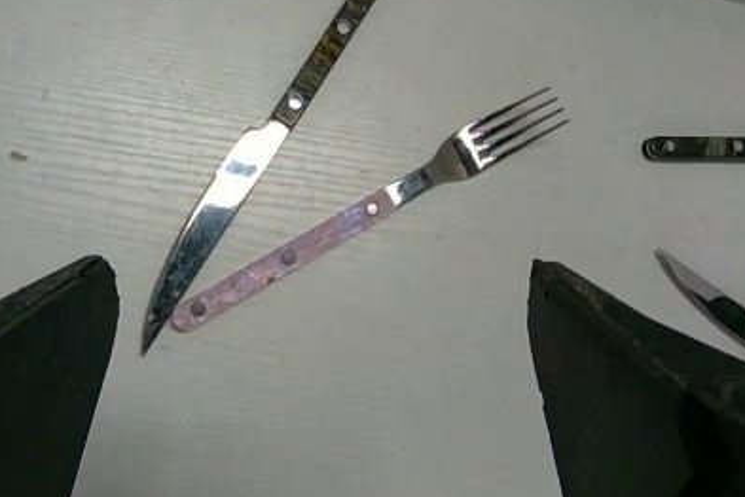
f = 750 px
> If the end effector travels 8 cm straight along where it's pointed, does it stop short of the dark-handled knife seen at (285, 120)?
yes
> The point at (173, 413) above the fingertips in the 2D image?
no
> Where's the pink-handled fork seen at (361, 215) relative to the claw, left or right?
right
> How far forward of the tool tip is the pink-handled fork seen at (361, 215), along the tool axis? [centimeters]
approx. 13.8 cm
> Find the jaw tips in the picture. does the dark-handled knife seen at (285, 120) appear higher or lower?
higher
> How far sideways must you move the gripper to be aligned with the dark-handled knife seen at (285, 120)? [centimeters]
left by 2.5 cm
